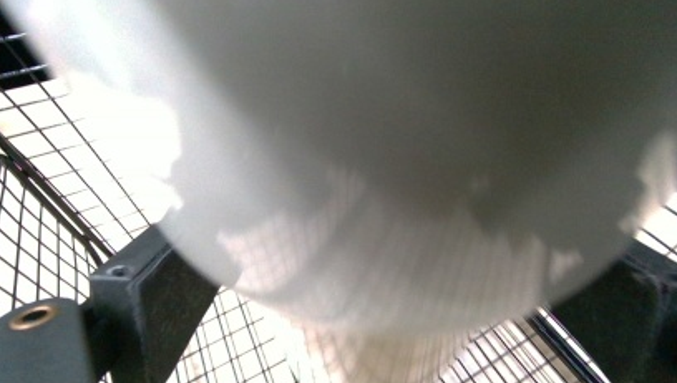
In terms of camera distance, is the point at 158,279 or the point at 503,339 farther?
the point at 503,339

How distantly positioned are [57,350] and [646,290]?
9.1 cm

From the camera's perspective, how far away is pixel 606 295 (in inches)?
2.66

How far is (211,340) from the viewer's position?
19.8cm

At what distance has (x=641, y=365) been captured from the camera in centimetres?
6.2

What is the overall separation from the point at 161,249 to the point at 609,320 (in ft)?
0.28

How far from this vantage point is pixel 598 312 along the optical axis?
0.228ft

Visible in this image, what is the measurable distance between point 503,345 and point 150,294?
0.616ft

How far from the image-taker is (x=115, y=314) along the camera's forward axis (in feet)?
0.20

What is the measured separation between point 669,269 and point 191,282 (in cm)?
9.0

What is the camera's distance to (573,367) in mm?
182

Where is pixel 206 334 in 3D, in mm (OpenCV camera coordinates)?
(-74, 80, 201)

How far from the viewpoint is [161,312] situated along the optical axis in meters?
0.07

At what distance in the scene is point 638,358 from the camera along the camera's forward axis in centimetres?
6.2

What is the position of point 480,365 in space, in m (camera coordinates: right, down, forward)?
(0.073, 0.090, 0.185)

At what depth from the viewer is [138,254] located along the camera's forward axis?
0.219 ft

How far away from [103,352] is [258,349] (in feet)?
0.48

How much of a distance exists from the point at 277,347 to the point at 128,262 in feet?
0.49

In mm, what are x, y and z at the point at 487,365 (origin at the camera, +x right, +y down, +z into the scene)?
(76, 90, 185)

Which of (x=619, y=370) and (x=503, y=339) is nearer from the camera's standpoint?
(x=619, y=370)

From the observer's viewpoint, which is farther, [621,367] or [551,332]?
[551,332]
